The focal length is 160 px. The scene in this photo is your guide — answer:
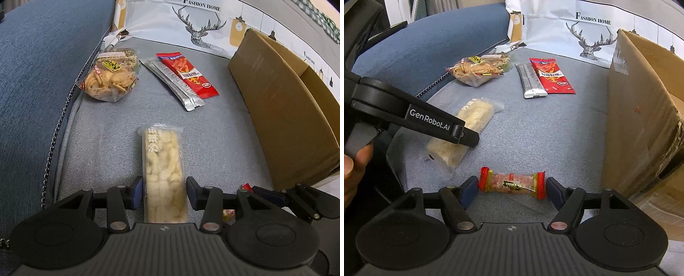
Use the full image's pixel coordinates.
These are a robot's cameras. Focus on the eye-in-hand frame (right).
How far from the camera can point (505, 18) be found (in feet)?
1.26

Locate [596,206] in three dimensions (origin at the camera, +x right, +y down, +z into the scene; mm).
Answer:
(50, 39, 80)

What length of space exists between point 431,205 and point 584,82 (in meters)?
0.34

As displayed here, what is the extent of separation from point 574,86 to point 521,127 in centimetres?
15.6

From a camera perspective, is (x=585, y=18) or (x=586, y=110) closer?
(x=586, y=110)

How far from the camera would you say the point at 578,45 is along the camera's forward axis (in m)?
0.43

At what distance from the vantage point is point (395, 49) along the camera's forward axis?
167mm

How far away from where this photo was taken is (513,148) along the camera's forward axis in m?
0.20

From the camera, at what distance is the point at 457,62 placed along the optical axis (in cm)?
29.9

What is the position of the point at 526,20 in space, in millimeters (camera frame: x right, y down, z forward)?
(53, -455, 461)

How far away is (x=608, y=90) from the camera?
265 mm

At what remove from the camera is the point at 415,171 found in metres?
0.18

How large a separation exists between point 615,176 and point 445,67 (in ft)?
1.06

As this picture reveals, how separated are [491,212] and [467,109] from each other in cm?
13.8

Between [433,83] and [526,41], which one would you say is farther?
[526,41]

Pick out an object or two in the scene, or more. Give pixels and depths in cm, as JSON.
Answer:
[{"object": "red-ended candy", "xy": [511, 184], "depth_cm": 14.5}, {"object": "box", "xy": [641, 118], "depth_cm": 8.7}]

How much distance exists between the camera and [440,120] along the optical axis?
0.389ft

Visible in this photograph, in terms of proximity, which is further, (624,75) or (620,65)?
(620,65)
